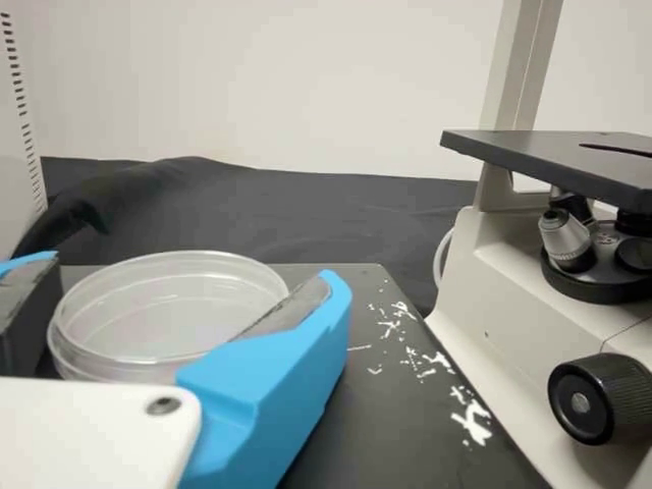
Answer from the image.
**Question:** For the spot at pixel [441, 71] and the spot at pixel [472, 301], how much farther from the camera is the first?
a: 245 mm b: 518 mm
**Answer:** b

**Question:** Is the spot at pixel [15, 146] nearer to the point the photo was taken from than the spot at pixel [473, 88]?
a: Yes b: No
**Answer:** a

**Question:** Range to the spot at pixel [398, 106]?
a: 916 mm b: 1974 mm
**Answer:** a

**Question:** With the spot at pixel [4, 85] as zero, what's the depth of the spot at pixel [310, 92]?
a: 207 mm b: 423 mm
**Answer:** b

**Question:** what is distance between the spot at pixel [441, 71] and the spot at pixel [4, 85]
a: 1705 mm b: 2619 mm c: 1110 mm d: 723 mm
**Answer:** d

